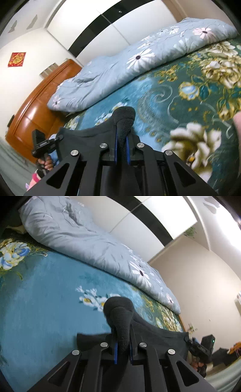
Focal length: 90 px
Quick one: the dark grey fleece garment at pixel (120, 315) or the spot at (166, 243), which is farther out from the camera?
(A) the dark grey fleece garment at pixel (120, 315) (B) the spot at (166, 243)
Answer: B
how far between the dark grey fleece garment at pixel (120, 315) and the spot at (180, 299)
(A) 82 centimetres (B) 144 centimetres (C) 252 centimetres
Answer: C
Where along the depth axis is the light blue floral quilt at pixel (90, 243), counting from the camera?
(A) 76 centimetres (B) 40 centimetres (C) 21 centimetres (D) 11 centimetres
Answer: B
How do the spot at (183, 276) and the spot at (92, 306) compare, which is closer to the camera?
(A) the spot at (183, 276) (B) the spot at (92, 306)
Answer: B
